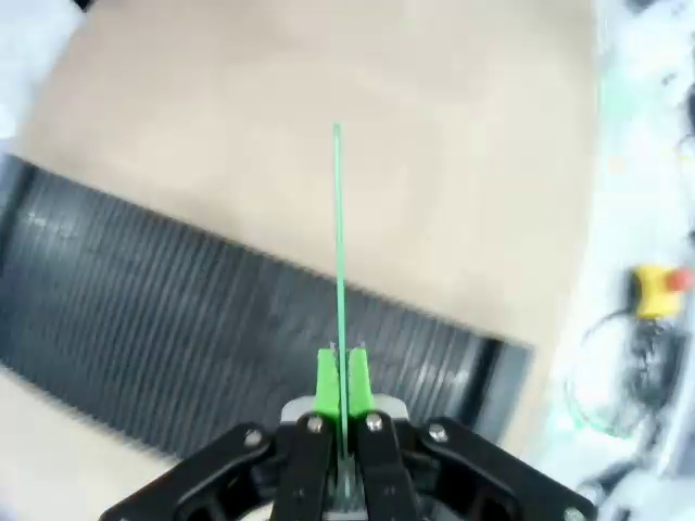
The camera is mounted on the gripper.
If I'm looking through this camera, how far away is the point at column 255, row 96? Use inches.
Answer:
12.5 inches
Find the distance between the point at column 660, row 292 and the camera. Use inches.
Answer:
18.3 inches
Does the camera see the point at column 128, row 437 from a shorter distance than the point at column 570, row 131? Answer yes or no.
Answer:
yes
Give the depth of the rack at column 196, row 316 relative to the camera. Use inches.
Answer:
10.8 inches
